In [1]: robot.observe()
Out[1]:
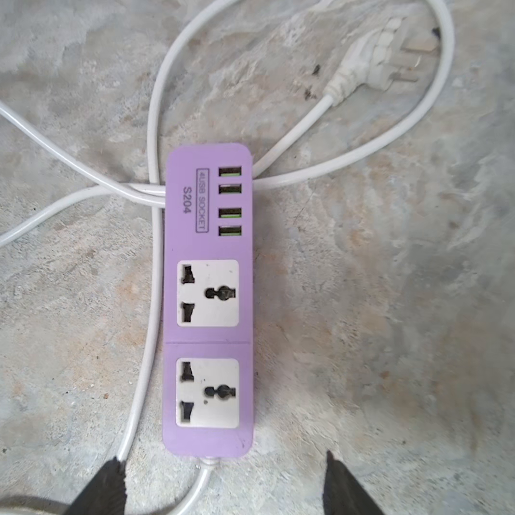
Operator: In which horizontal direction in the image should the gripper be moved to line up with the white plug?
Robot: right
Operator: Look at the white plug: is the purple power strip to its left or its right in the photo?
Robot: left
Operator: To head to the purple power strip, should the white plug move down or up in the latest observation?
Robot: down
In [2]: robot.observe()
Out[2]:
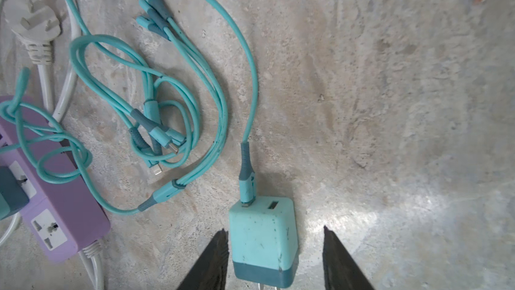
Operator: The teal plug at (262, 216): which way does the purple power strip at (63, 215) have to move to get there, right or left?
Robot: right
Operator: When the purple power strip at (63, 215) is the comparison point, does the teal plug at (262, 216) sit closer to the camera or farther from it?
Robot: closer
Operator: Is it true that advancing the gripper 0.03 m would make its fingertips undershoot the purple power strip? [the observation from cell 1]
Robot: yes
